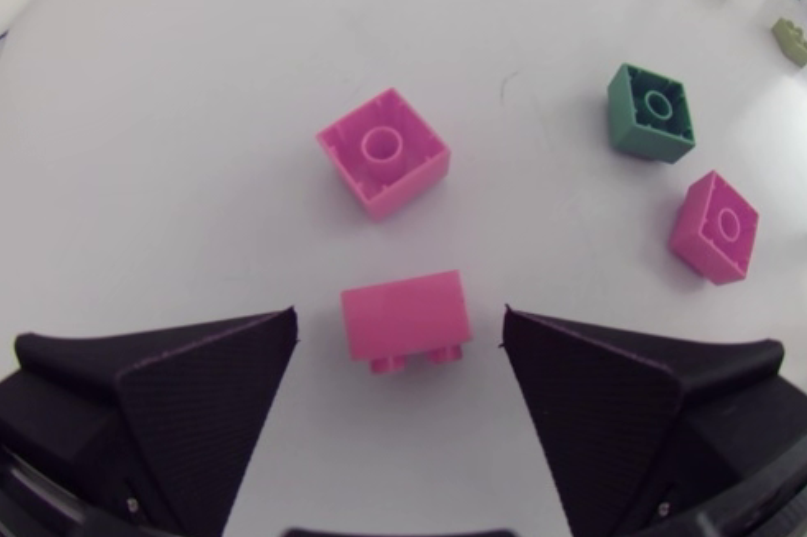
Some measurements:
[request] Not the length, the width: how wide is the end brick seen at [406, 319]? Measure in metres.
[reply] 0.019 m.
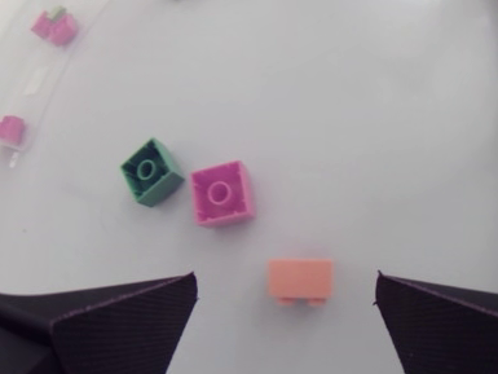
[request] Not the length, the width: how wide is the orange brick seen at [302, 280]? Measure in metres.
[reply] 0.020 m.
